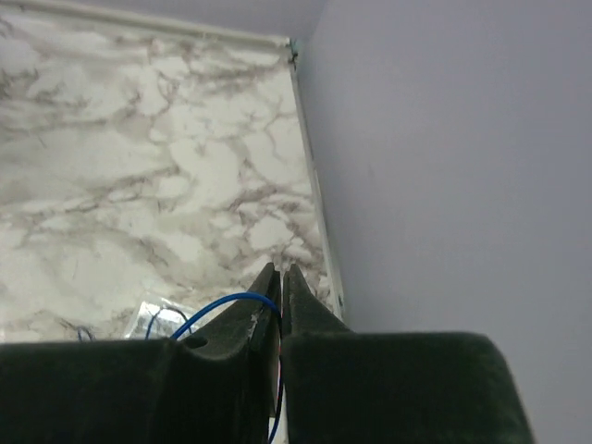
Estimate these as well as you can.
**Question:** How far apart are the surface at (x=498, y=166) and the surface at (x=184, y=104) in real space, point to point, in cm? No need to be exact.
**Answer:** around 36 cm

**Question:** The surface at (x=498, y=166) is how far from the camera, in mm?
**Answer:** around 294 mm

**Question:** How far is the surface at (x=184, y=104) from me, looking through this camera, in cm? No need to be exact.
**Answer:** around 46 cm

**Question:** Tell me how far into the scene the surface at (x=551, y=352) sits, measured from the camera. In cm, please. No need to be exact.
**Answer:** around 26 cm

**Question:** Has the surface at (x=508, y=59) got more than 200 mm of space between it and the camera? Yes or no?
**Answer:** yes

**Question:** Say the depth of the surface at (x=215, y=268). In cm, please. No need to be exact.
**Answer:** around 41 cm

